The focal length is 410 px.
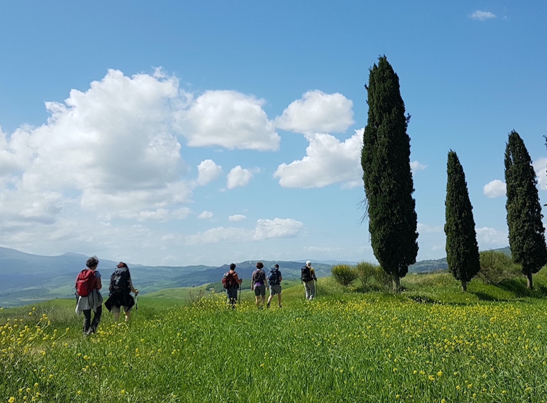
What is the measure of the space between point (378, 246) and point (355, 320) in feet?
46.0

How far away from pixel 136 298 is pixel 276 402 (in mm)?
10611

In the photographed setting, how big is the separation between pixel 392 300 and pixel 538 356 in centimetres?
1297

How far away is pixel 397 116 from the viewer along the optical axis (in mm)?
24516

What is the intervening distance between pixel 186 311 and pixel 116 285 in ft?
7.52

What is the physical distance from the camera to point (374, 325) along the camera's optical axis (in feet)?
30.6

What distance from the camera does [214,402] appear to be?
4.96m

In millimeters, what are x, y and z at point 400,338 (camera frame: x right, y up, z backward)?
(2458, -2631, -7839)

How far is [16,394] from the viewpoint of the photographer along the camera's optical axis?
5418mm

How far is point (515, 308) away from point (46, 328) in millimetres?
16079

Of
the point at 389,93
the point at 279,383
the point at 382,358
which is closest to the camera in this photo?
the point at 279,383

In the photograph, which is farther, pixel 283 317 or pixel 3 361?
pixel 283 317

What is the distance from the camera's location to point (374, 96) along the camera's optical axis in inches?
990

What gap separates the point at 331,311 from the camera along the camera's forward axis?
12.2 meters

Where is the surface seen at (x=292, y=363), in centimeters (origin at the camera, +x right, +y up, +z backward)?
(30, -247, -624)

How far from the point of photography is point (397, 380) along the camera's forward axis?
542 centimetres

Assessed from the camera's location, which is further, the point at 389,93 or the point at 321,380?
the point at 389,93

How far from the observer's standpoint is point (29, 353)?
6.67m

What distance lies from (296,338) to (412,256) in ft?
57.3

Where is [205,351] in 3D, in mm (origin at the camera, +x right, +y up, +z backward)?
(-1169, -2586, -7058)

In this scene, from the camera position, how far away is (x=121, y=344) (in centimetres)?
781

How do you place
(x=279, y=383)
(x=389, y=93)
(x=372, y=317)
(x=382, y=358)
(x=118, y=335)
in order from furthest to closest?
(x=389, y=93) > (x=372, y=317) > (x=118, y=335) > (x=382, y=358) > (x=279, y=383)

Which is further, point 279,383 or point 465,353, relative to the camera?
point 465,353
